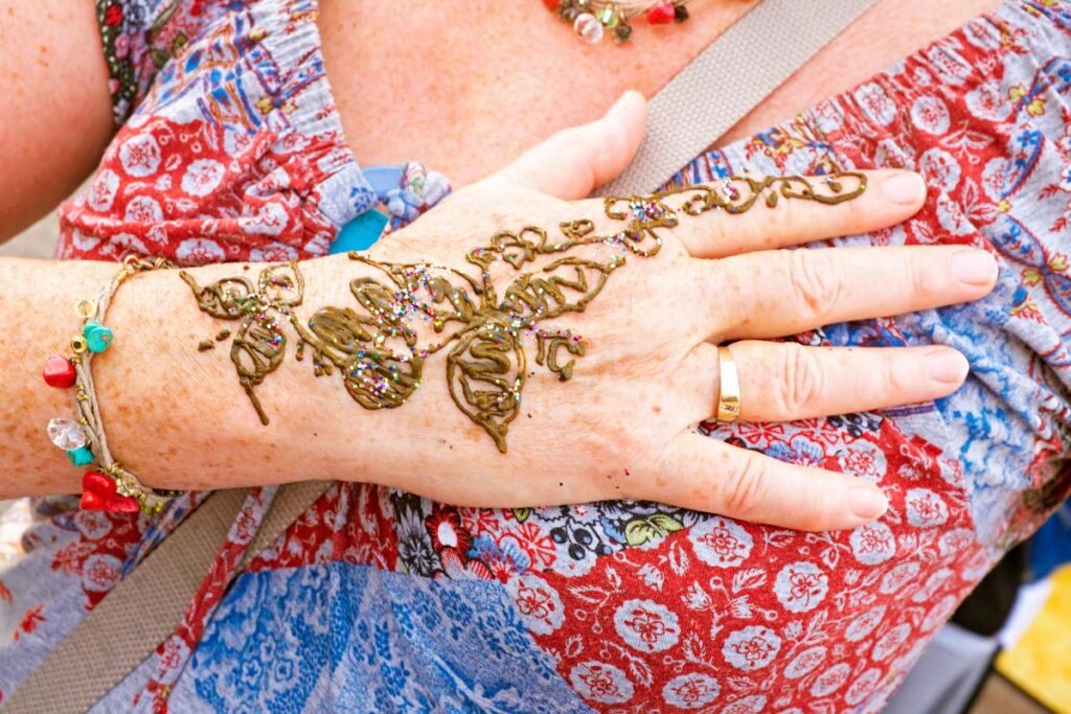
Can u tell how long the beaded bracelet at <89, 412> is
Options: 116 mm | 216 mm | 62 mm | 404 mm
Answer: 62 mm
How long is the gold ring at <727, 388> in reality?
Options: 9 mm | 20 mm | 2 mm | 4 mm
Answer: 20 mm
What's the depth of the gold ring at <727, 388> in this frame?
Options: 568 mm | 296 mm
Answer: 296 mm
